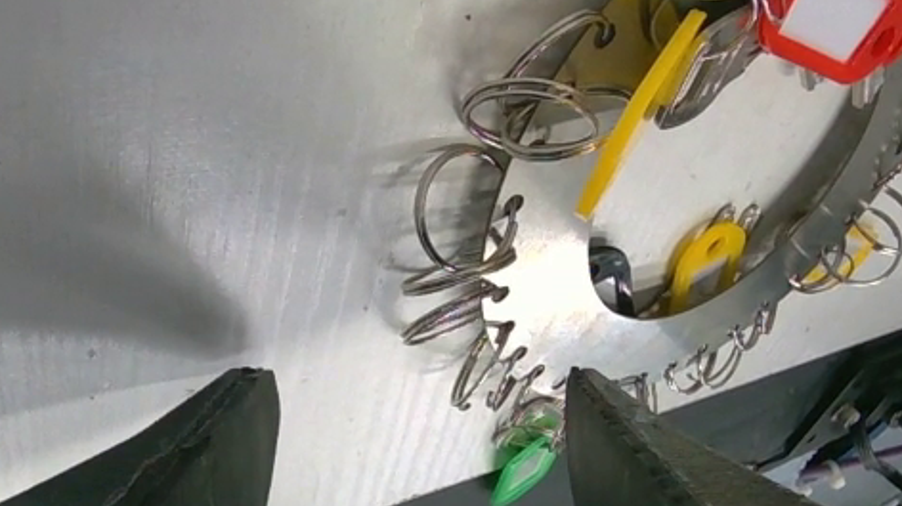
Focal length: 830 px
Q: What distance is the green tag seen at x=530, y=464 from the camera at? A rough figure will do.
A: Around 25 cm
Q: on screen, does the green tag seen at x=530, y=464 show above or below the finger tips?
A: Below
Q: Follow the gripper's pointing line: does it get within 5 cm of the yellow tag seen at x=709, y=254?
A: No
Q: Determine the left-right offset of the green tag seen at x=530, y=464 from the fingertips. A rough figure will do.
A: Right by 3 cm
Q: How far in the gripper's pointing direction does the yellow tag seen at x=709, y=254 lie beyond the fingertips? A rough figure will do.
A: Around 7 cm
